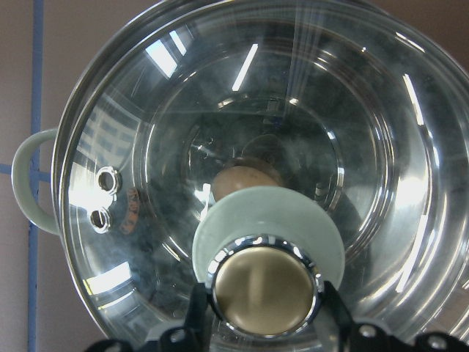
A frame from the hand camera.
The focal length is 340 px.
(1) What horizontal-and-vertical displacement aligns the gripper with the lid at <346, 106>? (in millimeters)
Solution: 66 right, then 100 up
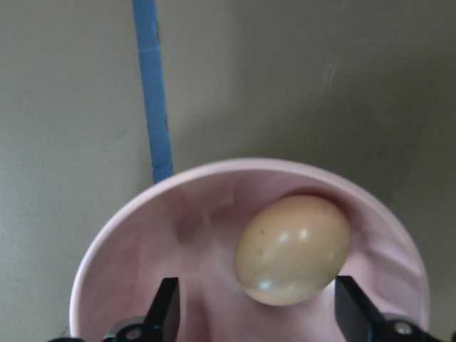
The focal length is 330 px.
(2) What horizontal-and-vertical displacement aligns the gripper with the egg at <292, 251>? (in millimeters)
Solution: 14 right, then 27 up
